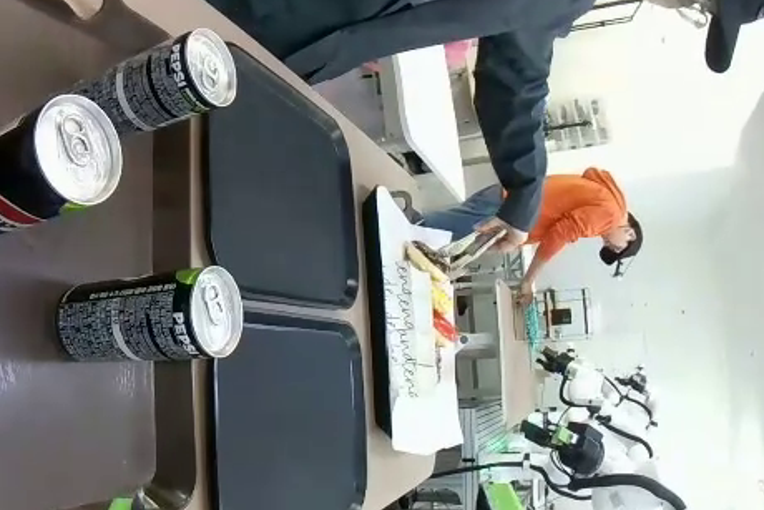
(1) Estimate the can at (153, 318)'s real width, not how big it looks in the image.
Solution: 49 millimeters
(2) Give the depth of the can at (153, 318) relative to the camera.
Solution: 322 millimeters
